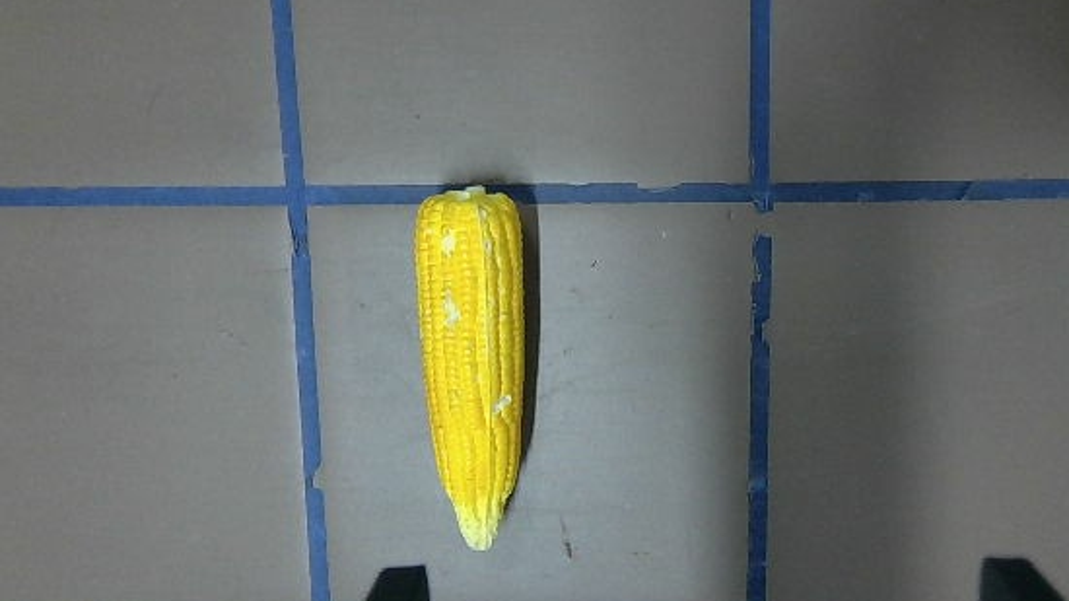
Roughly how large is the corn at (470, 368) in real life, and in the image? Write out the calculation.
Real span ≈ 18.9 cm
Endpoints: (466, 189), (476, 549)
Span in the image = √((476 - 466)² + (549 - 189)²) = 360 px
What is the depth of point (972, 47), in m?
0.44
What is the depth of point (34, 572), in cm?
50.4
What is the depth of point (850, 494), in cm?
48.2
